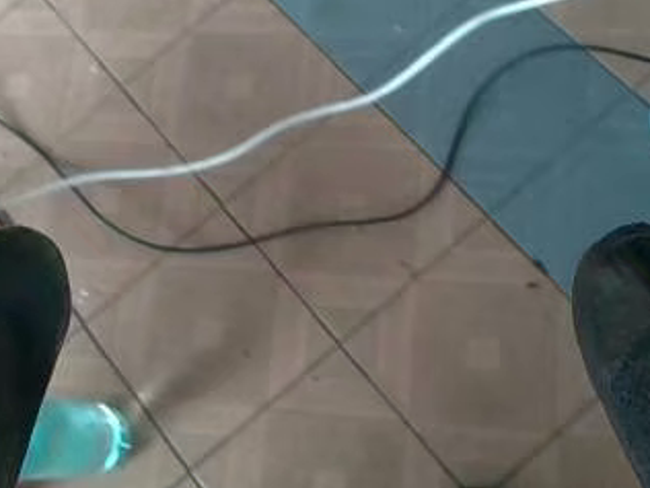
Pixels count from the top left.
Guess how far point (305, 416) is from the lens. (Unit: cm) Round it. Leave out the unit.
80

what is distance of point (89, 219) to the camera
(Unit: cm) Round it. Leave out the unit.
89

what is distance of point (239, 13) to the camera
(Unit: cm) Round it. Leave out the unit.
92

